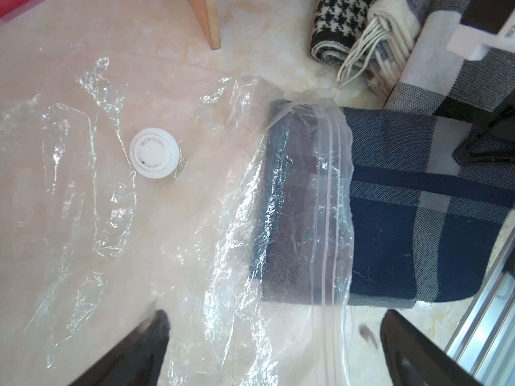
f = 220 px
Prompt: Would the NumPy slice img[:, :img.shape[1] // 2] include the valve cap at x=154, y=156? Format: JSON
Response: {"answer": "yes"}

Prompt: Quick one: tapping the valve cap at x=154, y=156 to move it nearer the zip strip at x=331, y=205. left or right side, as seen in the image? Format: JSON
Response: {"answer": "left"}

